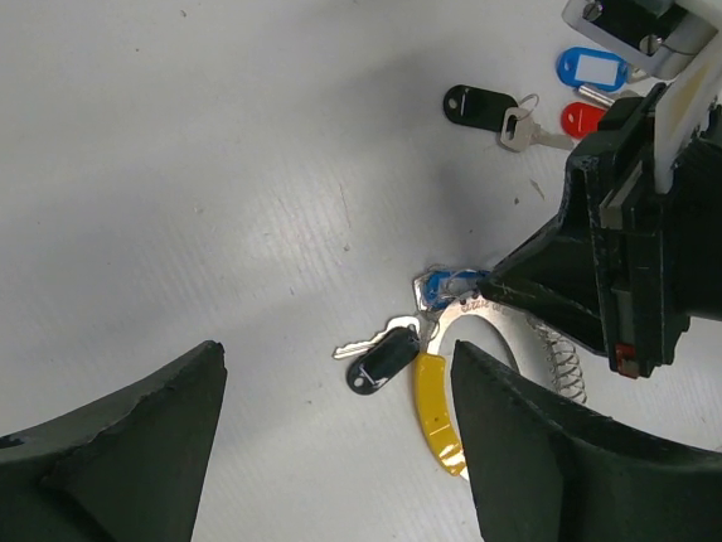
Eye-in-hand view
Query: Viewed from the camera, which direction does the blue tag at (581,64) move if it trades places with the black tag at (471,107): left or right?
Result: left
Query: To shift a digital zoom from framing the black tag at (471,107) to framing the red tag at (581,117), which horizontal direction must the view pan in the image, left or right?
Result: right
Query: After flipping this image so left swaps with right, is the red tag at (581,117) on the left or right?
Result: left
